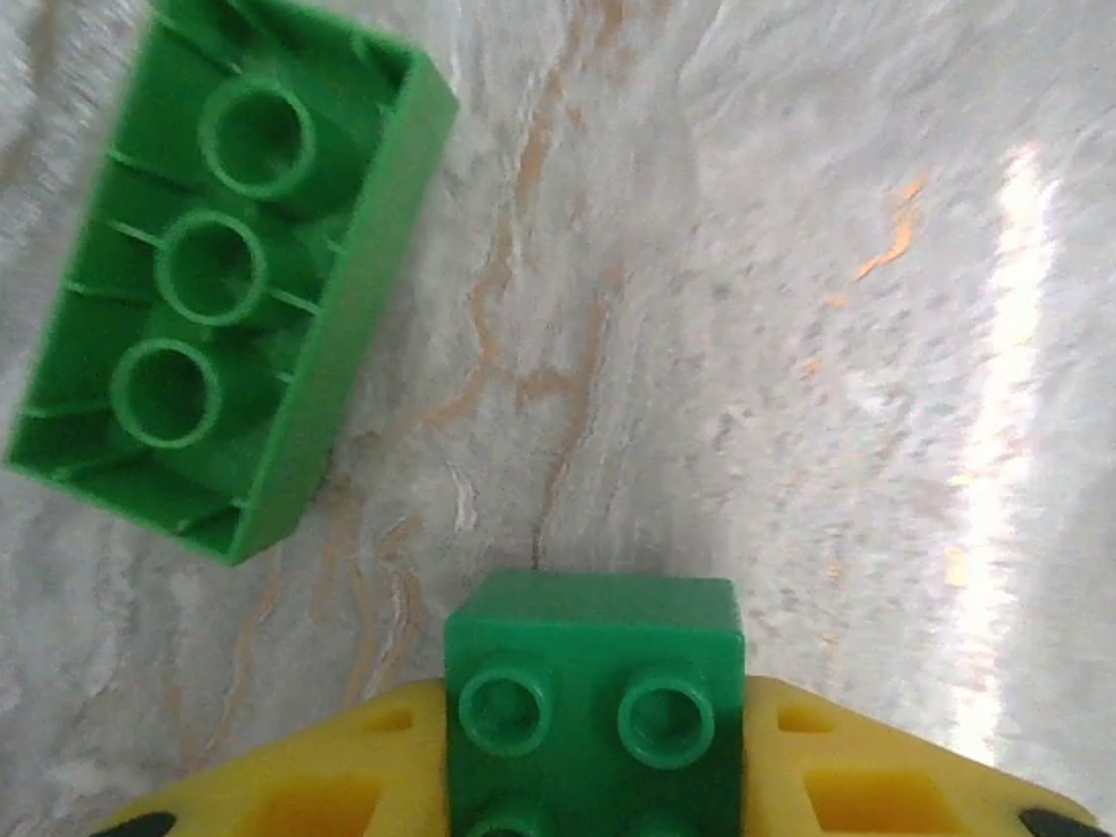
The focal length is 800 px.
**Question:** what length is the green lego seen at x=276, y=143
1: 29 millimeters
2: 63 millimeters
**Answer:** 2

